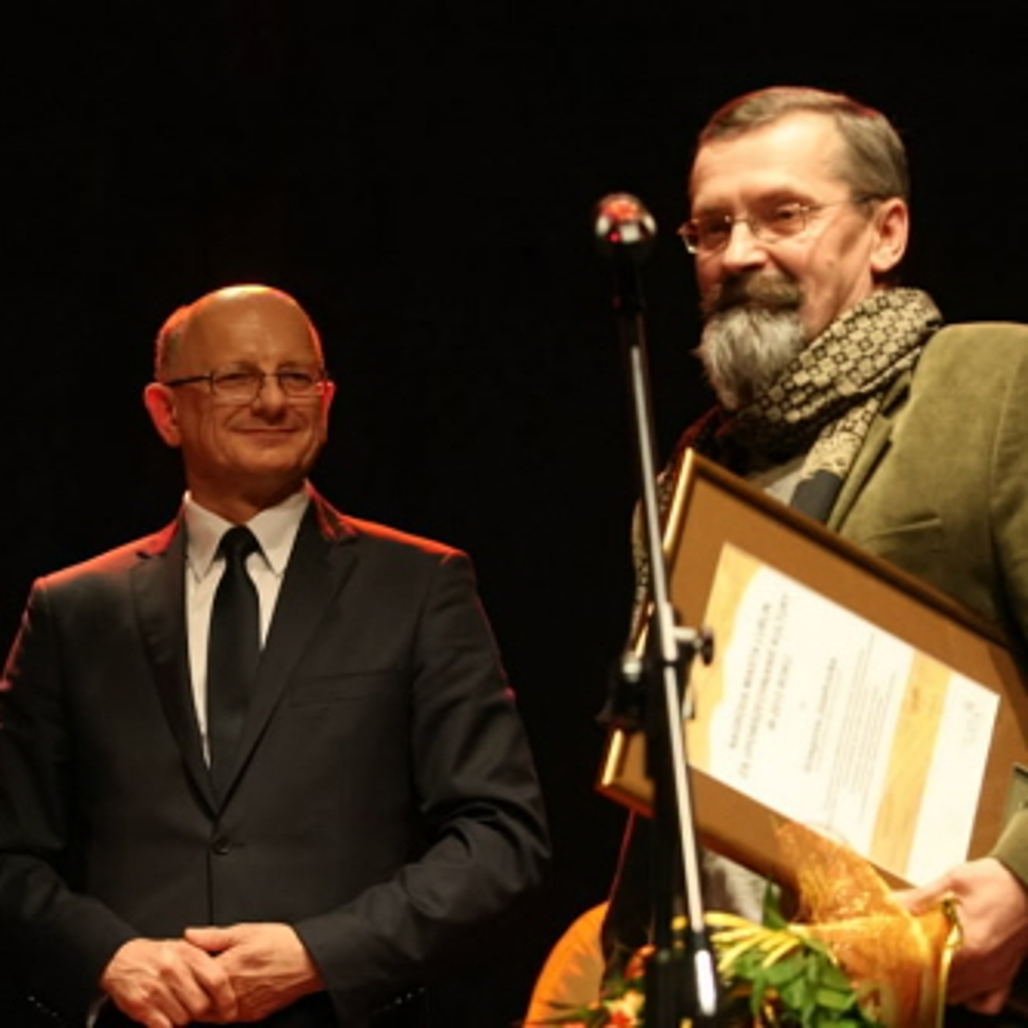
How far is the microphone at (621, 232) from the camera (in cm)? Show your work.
Edges: (626, 192), (626, 262)
Actual size parallel to the image plane: about 7.3 cm
Size in pixels = 262 - 192 = 70 px
Focal length: about 2220 px
Depth = focal length * actual size / size in pixels = 2220 * 7.3 / 70 = 231.5 cm
